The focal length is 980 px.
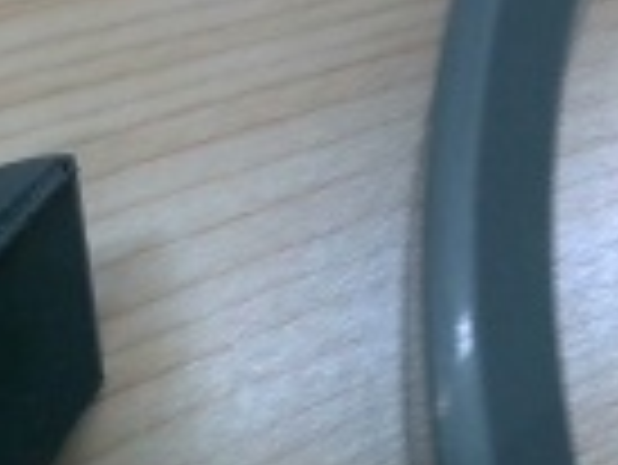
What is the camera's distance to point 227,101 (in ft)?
0.370

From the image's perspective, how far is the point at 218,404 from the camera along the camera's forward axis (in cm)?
10.1

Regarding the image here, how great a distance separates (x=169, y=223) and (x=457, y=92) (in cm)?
3.8

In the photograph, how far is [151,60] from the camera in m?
0.115

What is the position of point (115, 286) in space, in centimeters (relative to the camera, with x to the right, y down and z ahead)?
(-2.0, 0.6, 10.7)

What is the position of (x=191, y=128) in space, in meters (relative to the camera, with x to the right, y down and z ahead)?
(-0.013, -0.012, 0.112)

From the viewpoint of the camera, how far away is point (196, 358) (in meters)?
0.103

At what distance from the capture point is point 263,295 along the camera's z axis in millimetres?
105

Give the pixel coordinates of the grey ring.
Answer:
[502, 376]

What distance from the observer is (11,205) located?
0.271ft

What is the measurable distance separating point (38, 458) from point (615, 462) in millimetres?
54

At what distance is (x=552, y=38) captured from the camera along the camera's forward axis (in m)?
0.090

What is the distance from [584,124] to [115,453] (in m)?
0.061

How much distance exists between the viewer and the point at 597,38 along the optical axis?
0.364 ft
